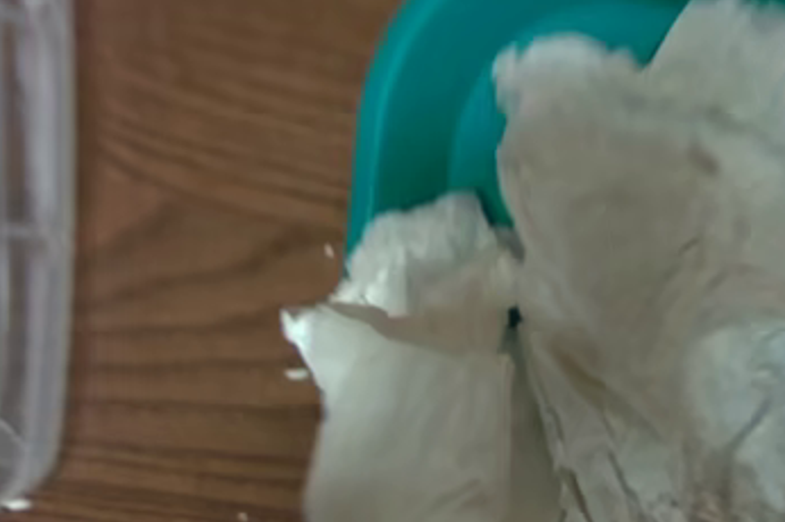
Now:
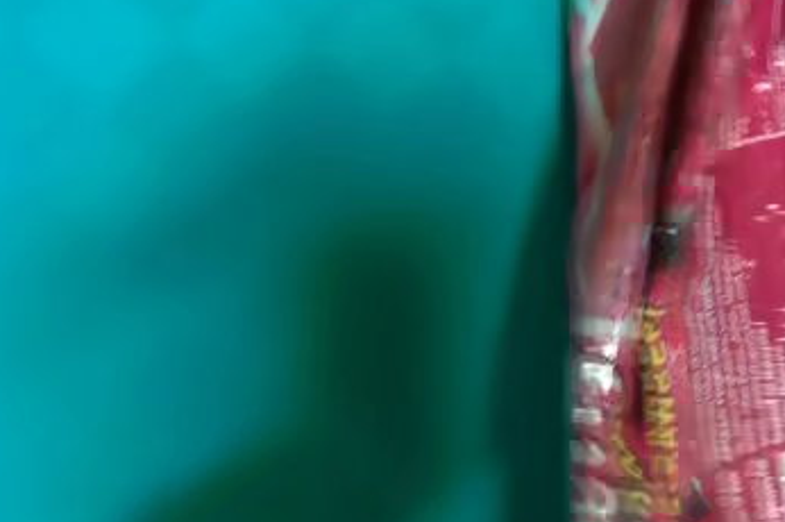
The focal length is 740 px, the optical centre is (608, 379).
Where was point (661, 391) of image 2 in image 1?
out of view
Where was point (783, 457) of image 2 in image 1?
out of view
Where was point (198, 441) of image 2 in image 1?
hidden
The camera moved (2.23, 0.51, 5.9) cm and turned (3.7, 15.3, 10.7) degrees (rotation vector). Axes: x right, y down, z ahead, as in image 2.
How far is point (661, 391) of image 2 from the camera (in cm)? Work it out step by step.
Same point in image 1: out of view, so can't triangulate
Estimated depth: about 8.8 cm
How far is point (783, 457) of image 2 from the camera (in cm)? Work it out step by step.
Same point in image 1: out of view, so can't triangulate
Estimated depth: about 9.7 cm
